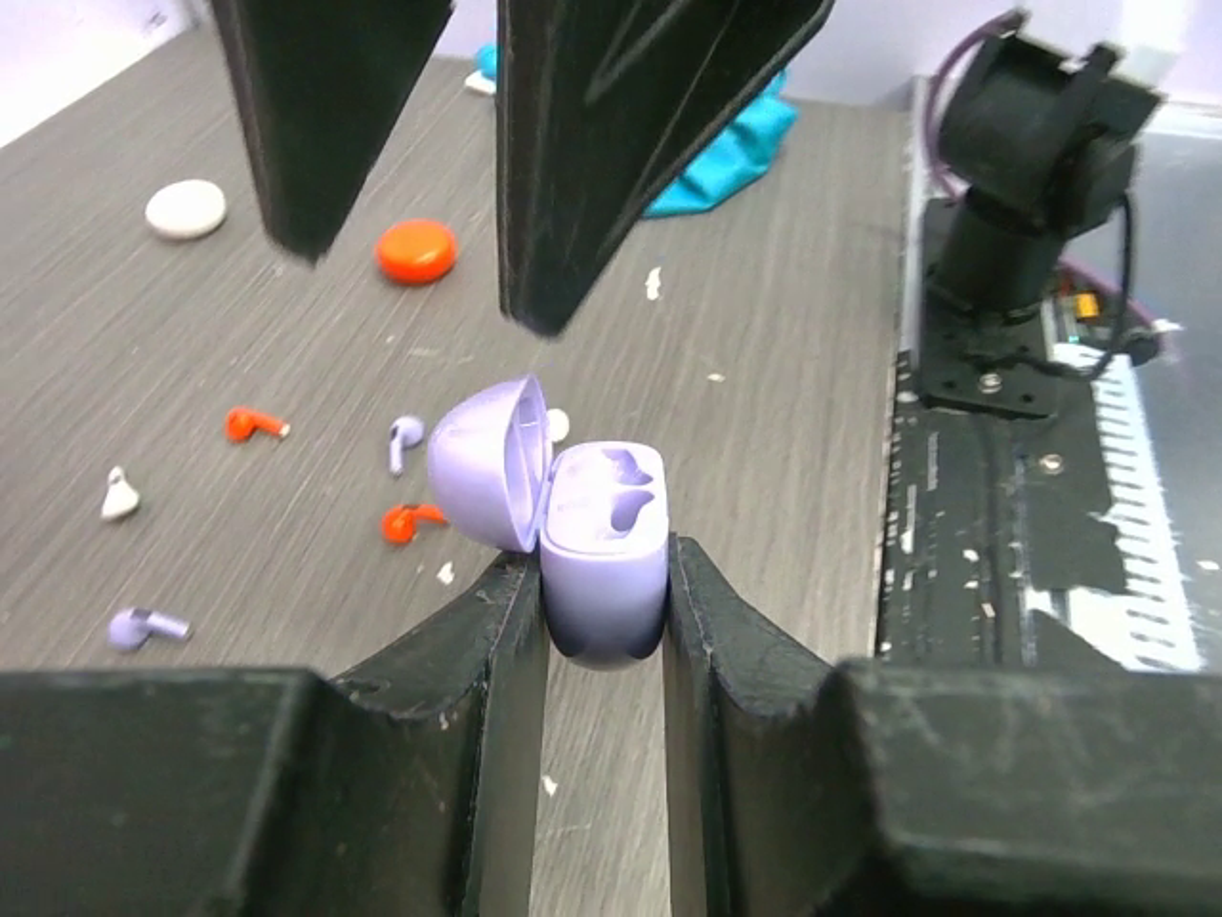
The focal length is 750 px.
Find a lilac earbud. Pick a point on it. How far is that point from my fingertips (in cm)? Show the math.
Where the fingertips would meet: pixel (600, 546), depth: about 14.9 cm
Lilac earbud: pixel (134, 625), depth: about 31.7 cm
Forward = object depth - fingertip depth = 31.7 - 14.9 = 16.8 cm
Right of the fingertips: about -20.2 cm
Down from the fingertips: about 5.3 cm
Distance = sqrt(forward^2 + right^2 + down^2) = sqrt(16.8^2 + (-20.2)^2 + 5.3^2) = 26.8 cm
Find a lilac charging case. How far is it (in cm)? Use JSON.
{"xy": [592, 507], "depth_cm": 12.3}
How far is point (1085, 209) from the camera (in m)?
0.352
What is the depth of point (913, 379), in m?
0.420
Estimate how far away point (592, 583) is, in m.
0.111
